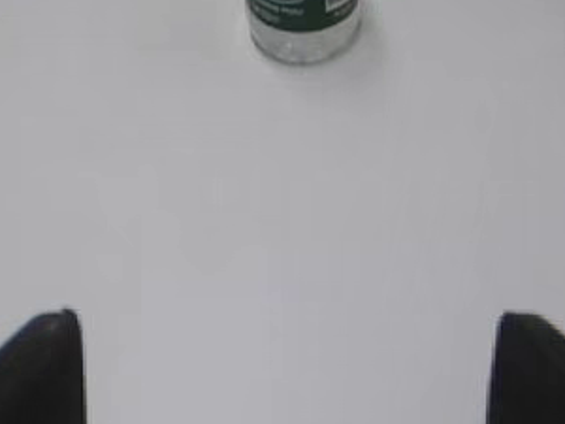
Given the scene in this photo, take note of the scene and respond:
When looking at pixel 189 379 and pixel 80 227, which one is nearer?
pixel 189 379

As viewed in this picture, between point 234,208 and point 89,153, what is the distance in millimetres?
78

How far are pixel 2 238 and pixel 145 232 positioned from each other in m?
0.06

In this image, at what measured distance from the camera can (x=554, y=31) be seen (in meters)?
0.48

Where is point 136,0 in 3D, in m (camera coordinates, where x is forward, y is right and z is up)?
(0.501, -0.080, 0.116)

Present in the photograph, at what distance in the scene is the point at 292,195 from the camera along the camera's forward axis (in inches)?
16.70

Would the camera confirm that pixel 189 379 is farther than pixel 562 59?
No

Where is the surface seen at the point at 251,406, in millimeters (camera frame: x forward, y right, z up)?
(369, -12, -75)

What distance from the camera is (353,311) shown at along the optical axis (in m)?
0.39

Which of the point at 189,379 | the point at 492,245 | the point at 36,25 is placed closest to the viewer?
the point at 189,379

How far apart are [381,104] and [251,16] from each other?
0.08 m

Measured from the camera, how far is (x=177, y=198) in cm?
42.5

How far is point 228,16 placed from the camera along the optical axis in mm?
493

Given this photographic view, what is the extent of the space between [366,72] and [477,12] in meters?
0.07

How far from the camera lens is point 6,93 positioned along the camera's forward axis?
1.523 feet

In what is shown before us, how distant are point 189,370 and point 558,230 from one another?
0.559 feet

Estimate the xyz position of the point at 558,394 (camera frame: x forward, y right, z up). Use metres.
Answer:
(0.097, 0.028, -0.018)

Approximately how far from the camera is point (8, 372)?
100 mm

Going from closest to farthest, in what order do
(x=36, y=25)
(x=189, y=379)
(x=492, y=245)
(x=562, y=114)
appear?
(x=189, y=379)
(x=492, y=245)
(x=562, y=114)
(x=36, y=25)

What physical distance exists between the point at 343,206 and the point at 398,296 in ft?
0.17

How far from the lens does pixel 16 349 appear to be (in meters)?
0.11

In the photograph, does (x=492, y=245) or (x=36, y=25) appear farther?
(x=36, y=25)

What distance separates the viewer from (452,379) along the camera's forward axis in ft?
1.22
